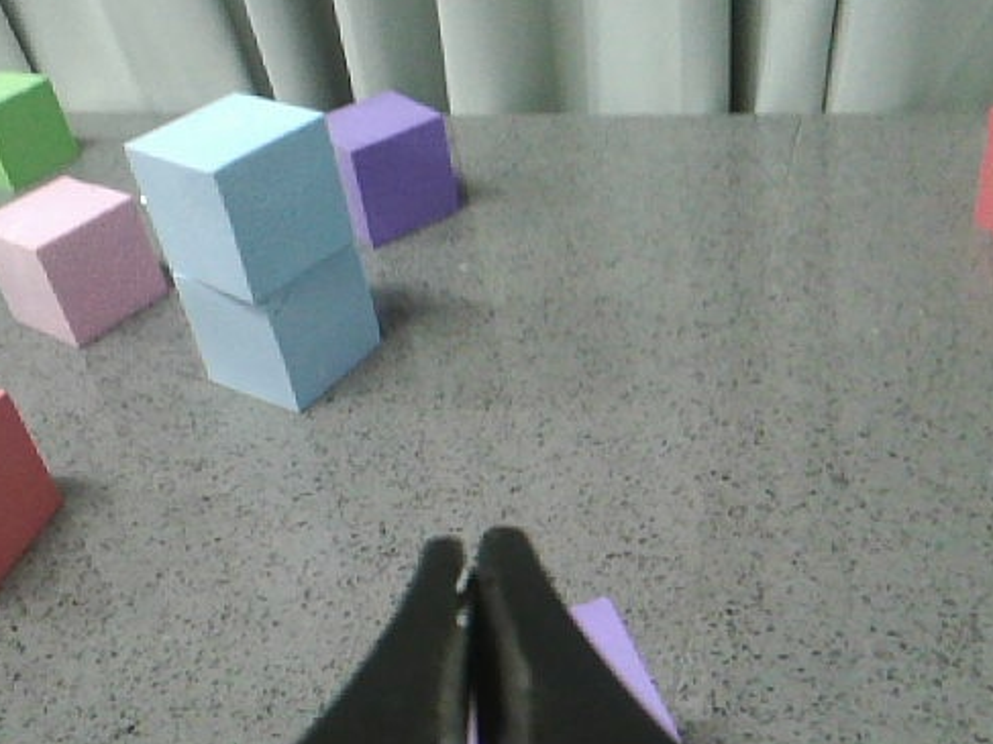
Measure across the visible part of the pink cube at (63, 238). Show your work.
True span ~ 8.5 cm
Edge pixels: (38, 188), (108, 328)
Span in the image = sqrt((108 - 38)**2 + (328 - 188)**2) = 157 px
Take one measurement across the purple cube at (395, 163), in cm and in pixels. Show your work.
True span ~ 8.2 cm
Edge pixels: (378, 94), (412, 231)
Span in the image = sqrt((412 - 378)**2 + (231 - 94)**2) = 141 px
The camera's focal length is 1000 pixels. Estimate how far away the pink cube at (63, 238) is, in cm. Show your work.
Depth = focal length * true span / span in the image = 1000 * 8.5 / 157 = 54.1 cm
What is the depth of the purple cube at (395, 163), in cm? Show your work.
Depth = focal length * true span / span in the image = 1000 * 8.2 / 141 = 58.2 cm
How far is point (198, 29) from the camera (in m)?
0.748
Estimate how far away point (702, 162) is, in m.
0.593
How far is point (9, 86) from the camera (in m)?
0.696
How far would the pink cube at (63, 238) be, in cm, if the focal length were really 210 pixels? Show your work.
Depth = focal length * true span / span in the image = 210 * 8.5 / 157 = 11.4 cm
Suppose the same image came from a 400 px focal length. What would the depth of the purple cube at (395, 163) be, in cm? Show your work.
Depth = focal length * true span / span in the image = 400 * 8.2 / 141 = 23.3 cm
